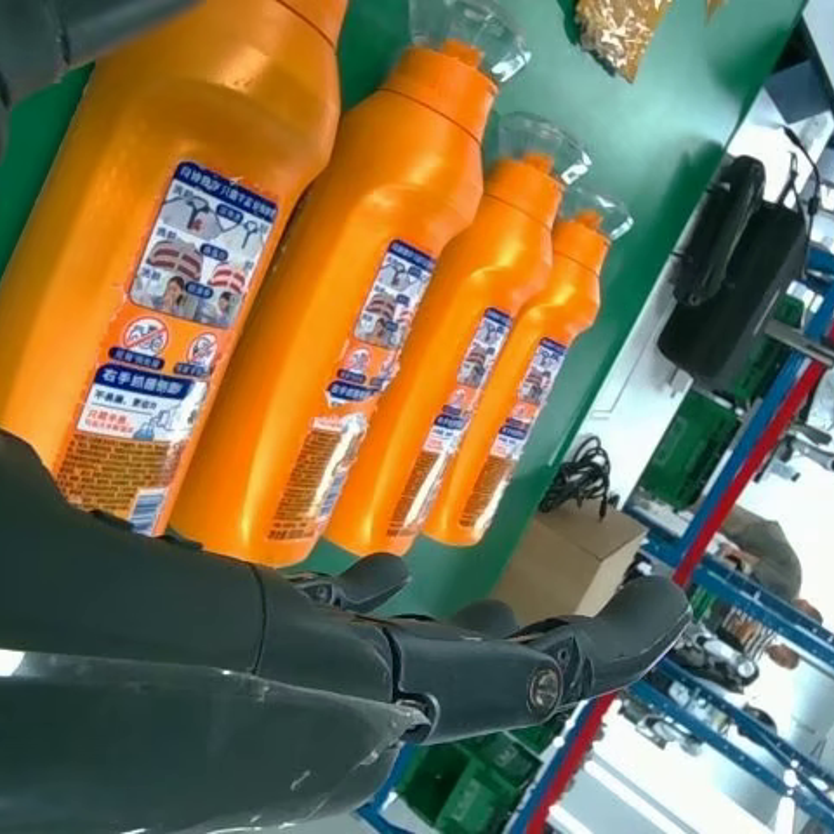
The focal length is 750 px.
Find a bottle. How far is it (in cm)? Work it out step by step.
Location: (556, 317)
Edge pixels: (456, 545), (606, 197)
Size in the image = sqrt((606 - 456)^2 + (545 - 197)^2) = 379 px
Real size ≈ 28.9 cm
Distance = focal length * real size / size in the image = 750 * 28.9 / 379 = 57.2 cm
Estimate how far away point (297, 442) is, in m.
0.360
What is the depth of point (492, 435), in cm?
56.2
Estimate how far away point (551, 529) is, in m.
0.945
